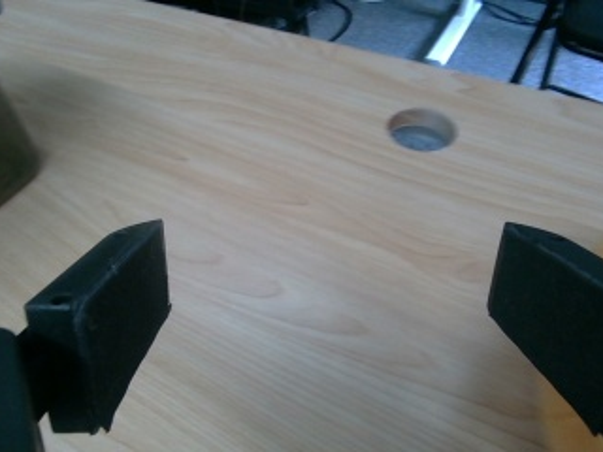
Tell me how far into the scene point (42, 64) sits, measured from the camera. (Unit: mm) About 386 mm.
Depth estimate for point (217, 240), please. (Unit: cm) The depth is 25.1 cm.
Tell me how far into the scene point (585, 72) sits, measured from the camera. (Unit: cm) I'd estimate 131.5 cm.
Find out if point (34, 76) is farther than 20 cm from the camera yes
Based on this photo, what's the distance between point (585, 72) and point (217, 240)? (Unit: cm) Roughly 150.8 cm.
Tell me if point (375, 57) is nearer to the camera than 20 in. yes
